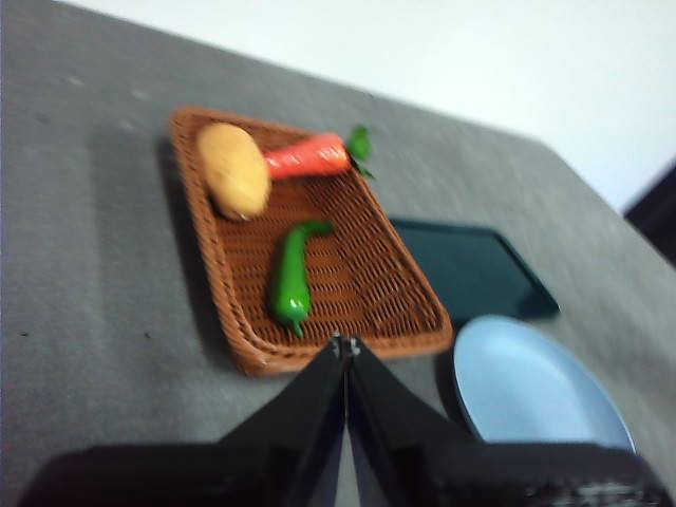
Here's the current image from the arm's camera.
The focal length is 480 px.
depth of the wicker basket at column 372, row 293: 17.6 in.
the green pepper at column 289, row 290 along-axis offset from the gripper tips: 8.8 in.
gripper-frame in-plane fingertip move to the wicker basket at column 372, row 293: 1.0 in to the right, 4.7 in down.
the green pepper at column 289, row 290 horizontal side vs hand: Left.
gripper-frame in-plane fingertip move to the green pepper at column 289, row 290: 1.7 in to the left, 3.4 in down.
